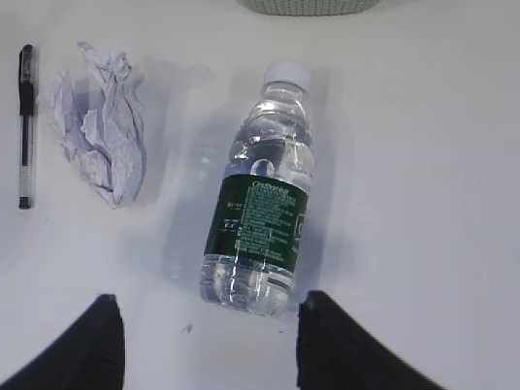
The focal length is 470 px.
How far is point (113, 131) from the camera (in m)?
0.34
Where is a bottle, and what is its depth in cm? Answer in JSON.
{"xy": [253, 237], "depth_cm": 29.1}
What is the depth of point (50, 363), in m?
0.08
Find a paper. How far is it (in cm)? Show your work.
Location: (100, 138)
Edge pixels: (59, 136), (140, 113)
Apparent size = √((140 - 59)² + (136 - 113)²) = 84 px
Real size ≈ 6.6 cm
Depth = focal length · real size / apparent size = 470 · 6.6 / 84 = 36.9 cm
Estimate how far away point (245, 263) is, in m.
0.29
